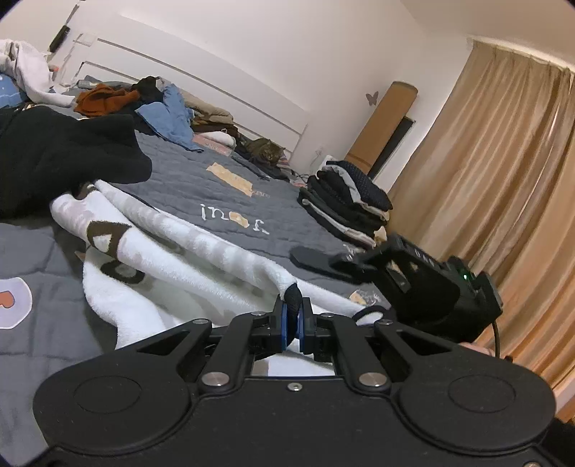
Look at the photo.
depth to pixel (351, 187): 104.3 centimetres
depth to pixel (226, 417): 4.7 centimetres
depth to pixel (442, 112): 166.9 centimetres
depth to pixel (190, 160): 86.6 centimetres
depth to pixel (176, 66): 128.5 centimetres
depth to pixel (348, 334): 8.7 centimetres
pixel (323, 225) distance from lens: 106.6 centimetres
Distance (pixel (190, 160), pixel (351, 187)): 62.0 centimetres
